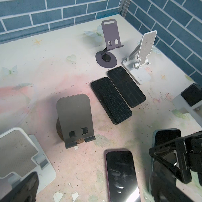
How far is the white stand seen at <145, 50> in front of your fingers, counting only the gripper's forward direction (centimetres)?

Roughly 35.1 cm.

How far is the purple stand seen at <110, 37> in front of your fingers, counting only the gripper's forward direction (centimetres)?

Roughly 35.2 cm.

sideways and vertical correction to aim the gripper at the purple stand seen at <110, 37> (centimetres)?

Right by 5.2 cm, then up by 11.2 cm.

